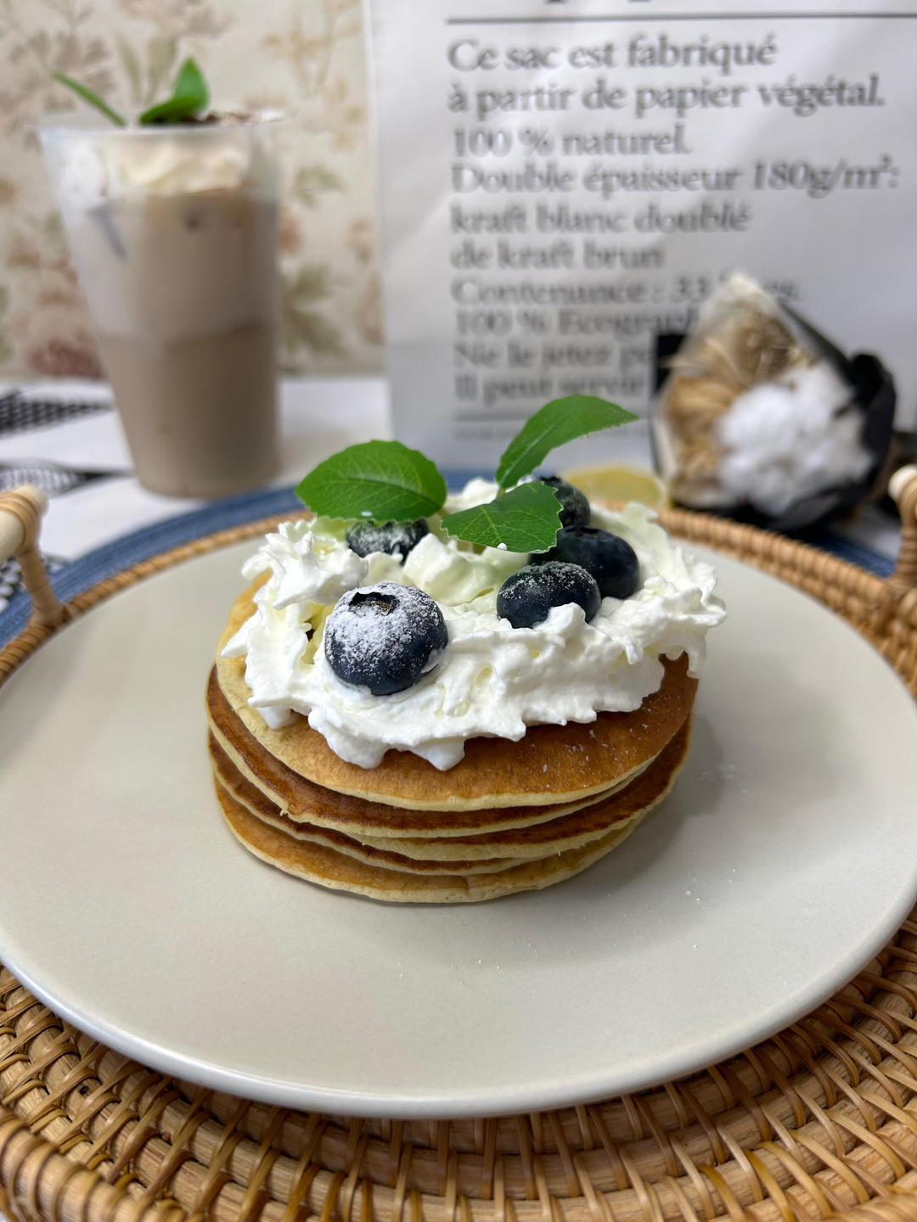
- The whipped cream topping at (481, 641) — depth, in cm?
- It's roughly 23.1 centimeters from the lens.
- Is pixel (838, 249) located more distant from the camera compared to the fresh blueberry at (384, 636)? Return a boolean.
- true
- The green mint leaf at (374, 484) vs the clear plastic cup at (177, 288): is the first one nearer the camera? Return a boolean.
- true
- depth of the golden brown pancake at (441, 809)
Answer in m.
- That's 0.225 meters.
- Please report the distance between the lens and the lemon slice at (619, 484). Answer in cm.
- Estimated at 40.8 centimeters.
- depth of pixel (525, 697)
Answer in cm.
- Close to 23.1 centimeters.
